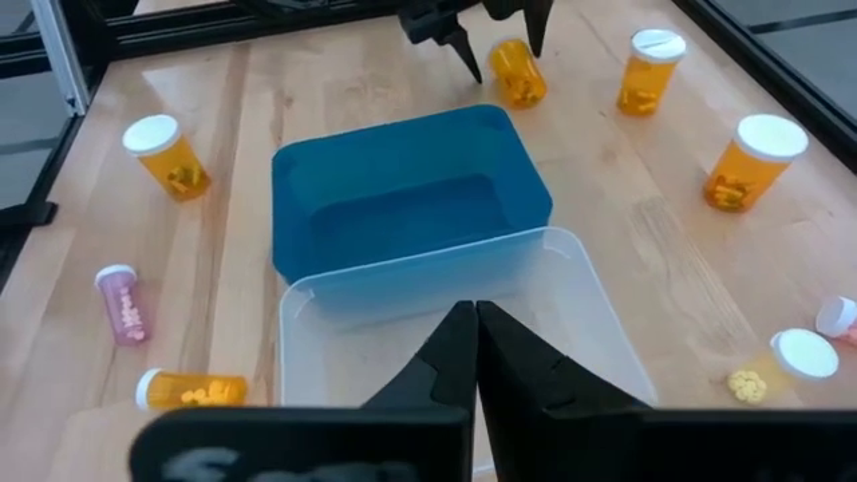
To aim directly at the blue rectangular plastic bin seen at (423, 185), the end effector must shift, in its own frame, down.
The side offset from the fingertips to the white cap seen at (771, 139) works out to 23.0 cm right.
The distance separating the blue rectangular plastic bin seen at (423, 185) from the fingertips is 28.9 cm.
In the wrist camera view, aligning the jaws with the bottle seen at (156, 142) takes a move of 23.7 cm left and 0.9 cm up.
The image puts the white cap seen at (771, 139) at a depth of 30.2 cm.
